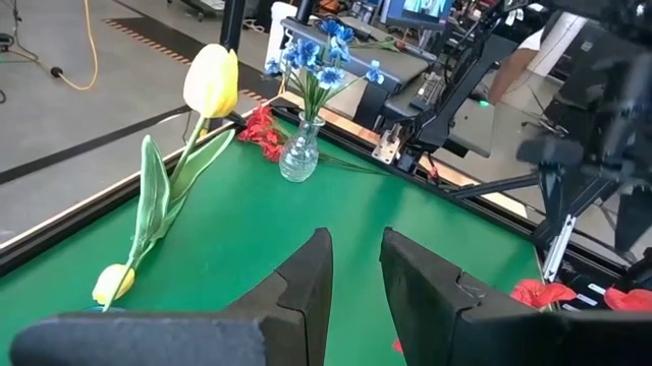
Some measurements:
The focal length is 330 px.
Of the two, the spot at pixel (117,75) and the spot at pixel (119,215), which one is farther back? spot at pixel (117,75)
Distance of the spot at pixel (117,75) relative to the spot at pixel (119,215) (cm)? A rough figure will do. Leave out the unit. 251
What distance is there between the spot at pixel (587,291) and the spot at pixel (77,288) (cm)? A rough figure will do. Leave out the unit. 100
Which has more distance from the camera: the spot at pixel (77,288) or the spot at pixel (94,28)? spot at pixel (94,28)
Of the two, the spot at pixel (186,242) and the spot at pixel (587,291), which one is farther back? spot at pixel (587,291)
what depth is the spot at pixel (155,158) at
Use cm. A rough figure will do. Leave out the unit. 20
